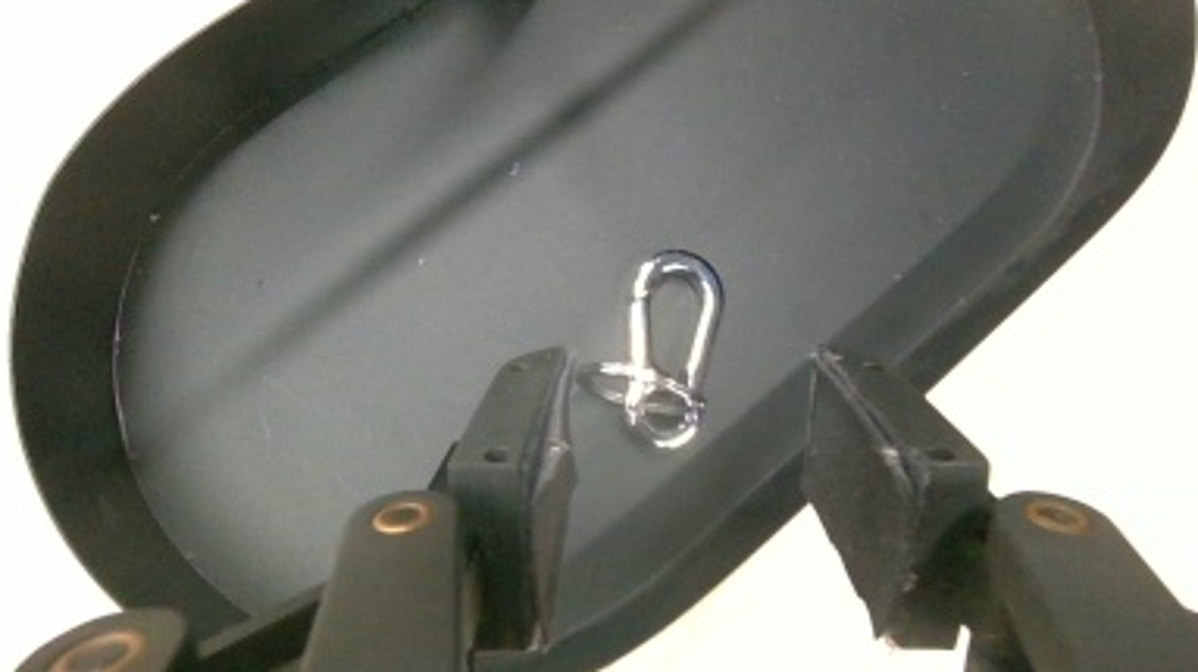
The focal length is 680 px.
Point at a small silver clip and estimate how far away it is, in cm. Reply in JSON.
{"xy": [661, 398], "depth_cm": 16.7}
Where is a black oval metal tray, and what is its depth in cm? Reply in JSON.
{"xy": [361, 207], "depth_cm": 16.4}
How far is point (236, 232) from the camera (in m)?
0.159
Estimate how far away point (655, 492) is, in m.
0.165
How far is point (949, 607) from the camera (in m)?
0.076
